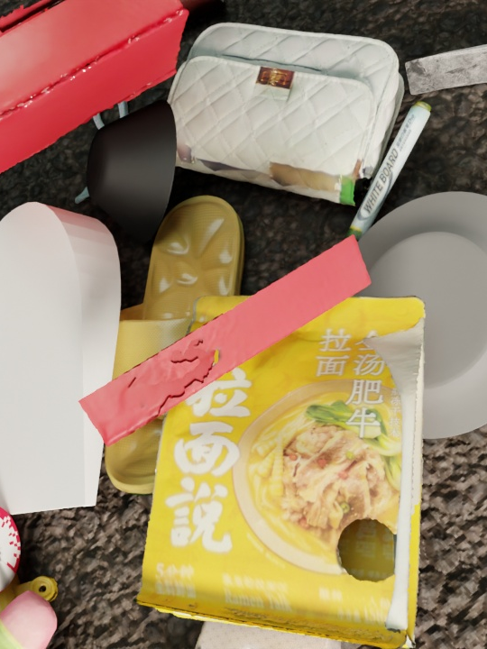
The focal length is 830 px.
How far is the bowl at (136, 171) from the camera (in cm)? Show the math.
Edge pixels: (153, 102), (143, 242)
Real span across the line of sight ~ 12.1 cm
Apparent span = sqrt((153 - 143)**2 + (242 - 102)**2) = 140 px
Distance = focal length * real span / apparent span = 830 * 12.1 / 140 = 71.7 cm
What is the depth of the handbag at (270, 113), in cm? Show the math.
Edge pixels: (171, 83), (391, 131)
Real span across the line of sight ~ 19.2 cm
Apparent span = sqrt((391 - 171)**2 + (131 - 83)**2) = 225 px
Distance = focal length * real span / apparent span = 830 * 19.2 / 225 = 70.8 cm
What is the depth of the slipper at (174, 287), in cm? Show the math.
Edge pixels: (227, 201), (108, 477)
Real span across the line of sight ~ 24.3 cm
Apparent span = sqrt((227 - 108)**2 + (477 - 201)**2) = 301 px
Distance = focal length * real span / apparent span = 830 * 24.3 / 301 = 67.0 cm
